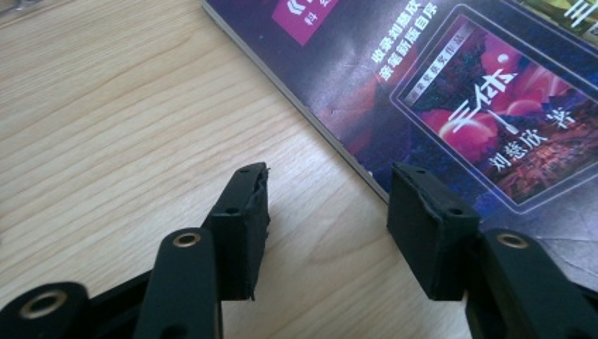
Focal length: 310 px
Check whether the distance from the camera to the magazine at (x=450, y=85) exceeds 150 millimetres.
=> no
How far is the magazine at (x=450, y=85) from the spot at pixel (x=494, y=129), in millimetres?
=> 21 millimetres
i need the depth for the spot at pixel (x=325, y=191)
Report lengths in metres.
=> 0.115 metres
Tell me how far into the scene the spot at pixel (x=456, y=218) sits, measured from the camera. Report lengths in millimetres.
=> 65 millimetres
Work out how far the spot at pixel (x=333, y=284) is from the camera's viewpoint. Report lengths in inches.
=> 3.9 inches
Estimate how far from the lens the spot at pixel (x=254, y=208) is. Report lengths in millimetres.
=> 75 millimetres
